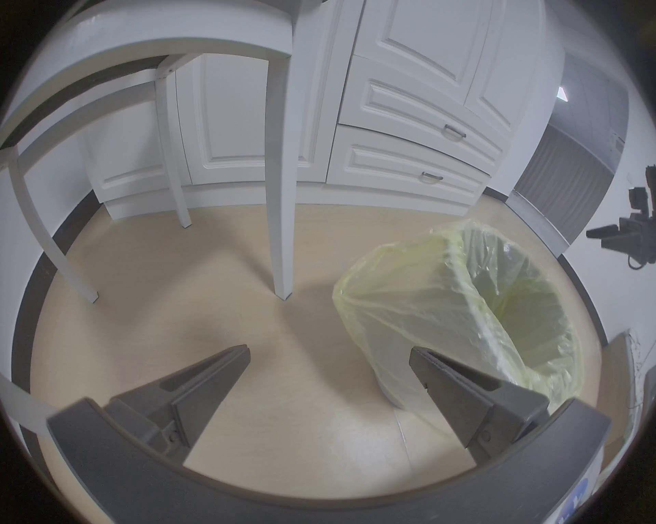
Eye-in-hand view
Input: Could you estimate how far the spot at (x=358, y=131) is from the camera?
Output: 414 millimetres
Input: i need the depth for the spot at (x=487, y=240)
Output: 179 millimetres
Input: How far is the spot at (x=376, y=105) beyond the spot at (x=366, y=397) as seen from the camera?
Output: 119 millimetres
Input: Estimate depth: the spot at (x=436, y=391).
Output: 63 millimetres
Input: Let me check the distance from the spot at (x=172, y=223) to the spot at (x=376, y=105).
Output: 669 millimetres
